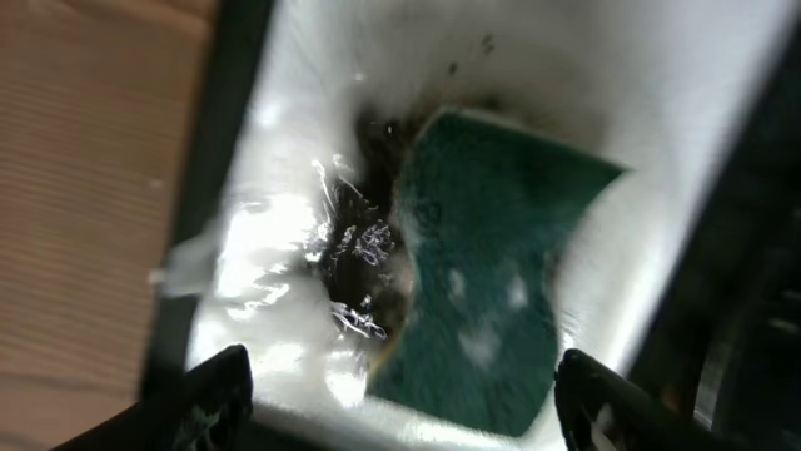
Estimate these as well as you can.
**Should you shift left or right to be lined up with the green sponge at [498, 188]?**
I'd say right.

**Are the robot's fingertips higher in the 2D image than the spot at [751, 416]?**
Yes.

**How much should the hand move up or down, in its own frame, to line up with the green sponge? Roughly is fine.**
Go 25 mm up.

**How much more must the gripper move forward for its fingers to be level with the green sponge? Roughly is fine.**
The green sponge is 54 mm ahead.

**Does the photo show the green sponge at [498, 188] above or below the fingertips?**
The green sponge at [498, 188] appears above the fingertips in the photo.

